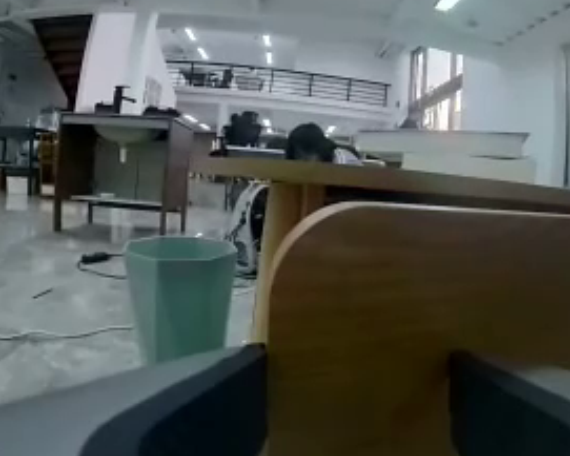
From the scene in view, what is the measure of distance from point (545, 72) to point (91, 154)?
5.179 metres

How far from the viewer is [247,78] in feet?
20.701

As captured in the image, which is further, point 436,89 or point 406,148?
point 436,89

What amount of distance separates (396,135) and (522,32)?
5110 millimetres

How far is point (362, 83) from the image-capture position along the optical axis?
5.934 meters

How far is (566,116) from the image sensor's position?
9.576 feet

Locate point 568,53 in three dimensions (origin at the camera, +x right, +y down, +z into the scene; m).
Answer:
(3.636, -2.288, 2.724)

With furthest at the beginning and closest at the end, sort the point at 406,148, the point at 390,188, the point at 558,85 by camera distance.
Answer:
the point at 558,85
the point at 406,148
the point at 390,188

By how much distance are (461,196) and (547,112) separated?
4.562 meters

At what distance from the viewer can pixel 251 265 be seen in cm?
142.8

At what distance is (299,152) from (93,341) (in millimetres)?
1196

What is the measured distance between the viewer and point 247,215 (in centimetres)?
146.1

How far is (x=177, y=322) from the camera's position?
59.8 centimetres

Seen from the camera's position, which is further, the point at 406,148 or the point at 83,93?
the point at 83,93

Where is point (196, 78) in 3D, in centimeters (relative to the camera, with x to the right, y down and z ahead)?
(-205.1, -324.1, 665.3)

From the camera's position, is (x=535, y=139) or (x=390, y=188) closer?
(x=390, y=188)

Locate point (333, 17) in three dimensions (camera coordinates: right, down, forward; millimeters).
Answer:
(585, -3004, 3933)

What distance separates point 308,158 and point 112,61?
181.94 inches

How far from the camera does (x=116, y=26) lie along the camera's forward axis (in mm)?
4299

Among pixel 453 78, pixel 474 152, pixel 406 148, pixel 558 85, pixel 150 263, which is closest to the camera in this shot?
pixel 474 152

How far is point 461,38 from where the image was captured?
3815 millimetres

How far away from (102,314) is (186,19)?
5.464m

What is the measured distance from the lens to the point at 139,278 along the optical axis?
57.8cm
